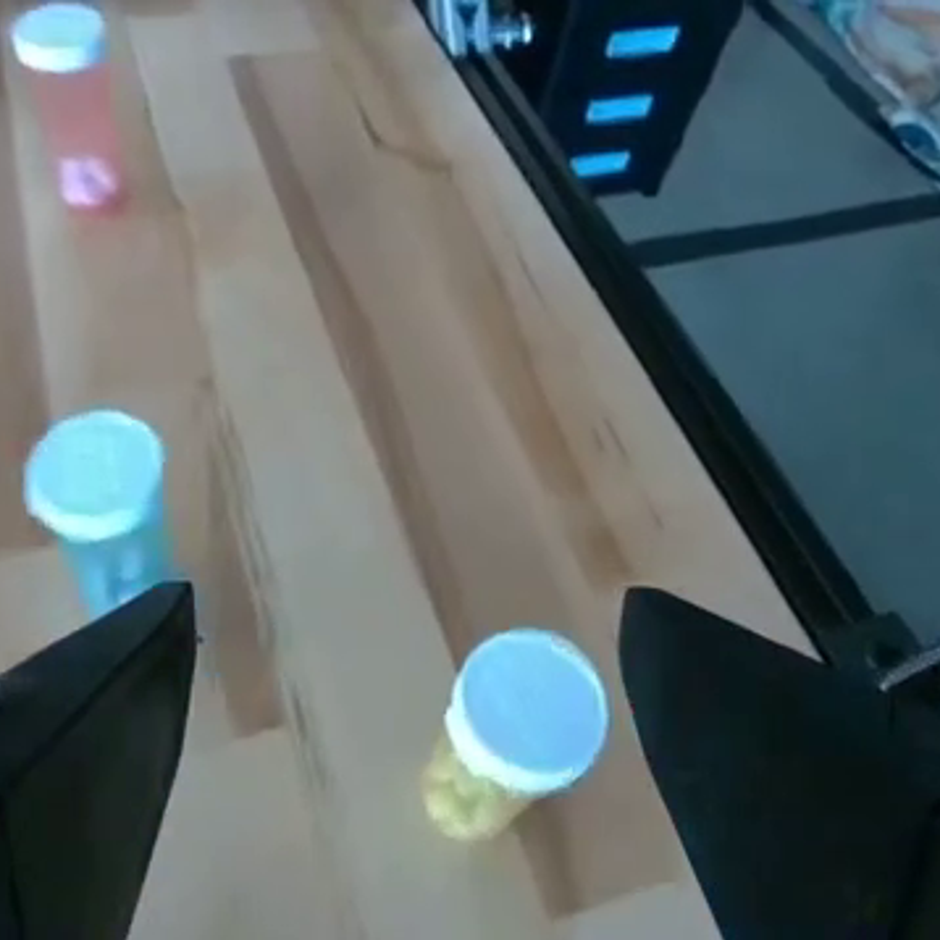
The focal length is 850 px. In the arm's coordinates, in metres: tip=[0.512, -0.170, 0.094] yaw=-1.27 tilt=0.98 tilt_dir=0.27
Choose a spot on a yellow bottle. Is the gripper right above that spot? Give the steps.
Yellow bottle: at (515, 733)
Where the gripper would land: (373, 830)
Offset right in the picture ≈ 0.020 m
Offset up in the picture ≈ 0.000 m
Picture right, in the arm's axes = (cos(yaw), sin(yaw)) = (cos(-1.27), sin(-1.27)) = (0.296, -0.955)
Picture up, in the arm's axes = (-sin(yaw), cos(yaw)) = (0.955, 0.296)
Move = offset right × picture right + offset up × picture up = 0.020 × (0.296, -0.955) + 0.000 × (0.955, 0.296) = (0.006, -0.019) m
New position = tip + move = (0.512, -0.170) + (0.006, -0.019) = (0.518, -0.189) m
Distance to move = √(0.006² + (-0.019)²) = 0.01992 m
Lined up (within 0.02 m)? 0.01992 < 0.02, so yes
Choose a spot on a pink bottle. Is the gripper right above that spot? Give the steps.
Pink bottle: at (69, 106)
Where the gripper would land: (373, 830)
Offset right in the picture ≈ -0.096 m
Offset up in the picture ≈ 0.204 m
Picture right, in the arm's axes = (cos(yaw), sin(yaw)) = (cos(-1.27), sin(-1.27)) = (0.296, -0.955)
Picture up, in the arm's axes = (-sin(yaw), cos(yaw)) = (0.955, 0.296)
Move = offset right × picture right + offset up × picture up = -0.096 × (0.296, -0.955) + 0.204 × (0.955, 0.296) = (0.166, 0.152) m
New position = tip + move = (0.512, -0.170) + (0.166, 0.152) = (0.678, -0.018) m
Distance to move = √(0.166² + 0.152²) = 0.225 m
Lined up (within 0.02 m)? 0.225 ≥ 0.02, so no
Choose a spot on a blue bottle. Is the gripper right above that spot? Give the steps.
Blue bottle: at (98, 500)
Where the gripper would land: (373, 830)
Offset right in the picture ≈ -0.057 m
Offset up in the picture ≈ 0.045 m
Picture right, in the arm's axes = (cos(yaw), sin(yaw)) = (cos(-1.27), sin(-1.27)) = (0.296, -0.955)
Picture up, in the arm's axes = (-sin(yaw), cos(yaw)) = (0.955, 0.296)
Move = offset right × picture right + offset up × picture up = -0.057 × (0.296, -0.955) + 0.045 × (0.955, 0.296) = (0.026, 0.068) m
New position = tip + move = (0.512, -0.170) + (0.026, 0.068) = (0.538, -0.102) m
Distance to move = √(0.026² + 0.068²) = 0.073 m
Lined up (within 0.02 m)? 0.073 ≥ 0.02, so no
